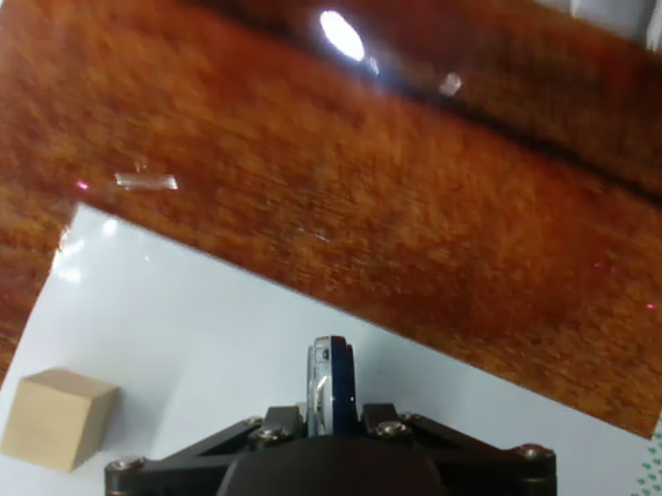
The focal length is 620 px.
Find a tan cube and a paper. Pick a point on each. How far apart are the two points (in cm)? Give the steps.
Tan cube: at (64, 401), depth: about 24.2 cm
Paper: at (155, 318), depth: about 27.3 cm
Gap across the image: about 3.8 cm
Depth gap = 27.3 - 24.2 = 3.1 cm
Distance = sqrt(gap across the image^2 + depth gap^2) = sqrt(3.8^2 + 3.1^2) = 4.9 cm
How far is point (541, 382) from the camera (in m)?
0.275
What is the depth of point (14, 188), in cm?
27.5
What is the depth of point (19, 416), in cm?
24.1
